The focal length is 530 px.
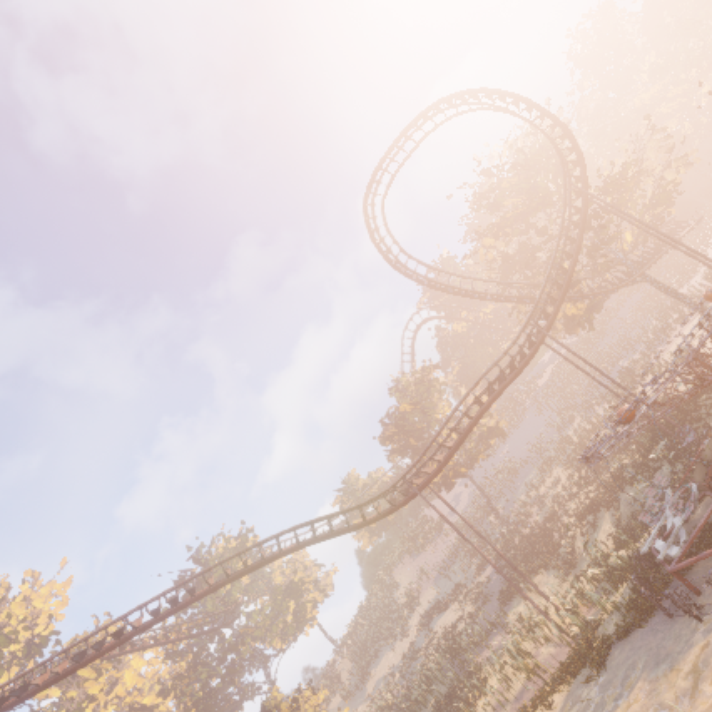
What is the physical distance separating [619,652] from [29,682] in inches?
960

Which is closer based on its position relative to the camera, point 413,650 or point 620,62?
point 413,650

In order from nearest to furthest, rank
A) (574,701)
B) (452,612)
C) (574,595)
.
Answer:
1. (574,701)
2. (574,595)
3. (452,612)

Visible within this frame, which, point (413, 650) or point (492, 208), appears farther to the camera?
point (413, 650)

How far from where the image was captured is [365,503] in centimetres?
2860

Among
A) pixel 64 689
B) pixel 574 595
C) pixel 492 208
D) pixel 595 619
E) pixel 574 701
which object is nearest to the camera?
pixel 574 701

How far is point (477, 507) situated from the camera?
198ft

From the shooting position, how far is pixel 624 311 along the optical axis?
248 ft

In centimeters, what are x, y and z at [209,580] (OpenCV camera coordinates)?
(-703, 1059, 2781)

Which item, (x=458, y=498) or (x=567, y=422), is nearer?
(x=567, y=422)

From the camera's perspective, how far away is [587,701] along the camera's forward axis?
17544mm

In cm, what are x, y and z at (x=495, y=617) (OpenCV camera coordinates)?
(880, 1588, 3567)

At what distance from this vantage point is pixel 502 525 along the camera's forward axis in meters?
48.6

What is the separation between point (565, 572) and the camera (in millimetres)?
32805

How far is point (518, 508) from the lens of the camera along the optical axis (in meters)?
50.6

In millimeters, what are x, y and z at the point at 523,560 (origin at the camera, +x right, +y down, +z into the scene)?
(11727, 13728, 39017)

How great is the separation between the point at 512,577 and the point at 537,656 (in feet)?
45.4

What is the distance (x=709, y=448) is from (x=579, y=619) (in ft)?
30.4

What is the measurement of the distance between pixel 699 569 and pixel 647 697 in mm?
4777

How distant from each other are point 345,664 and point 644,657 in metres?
55.0

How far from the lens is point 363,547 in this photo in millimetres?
71380

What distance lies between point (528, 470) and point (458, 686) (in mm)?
26834

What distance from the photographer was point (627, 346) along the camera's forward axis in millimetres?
57909
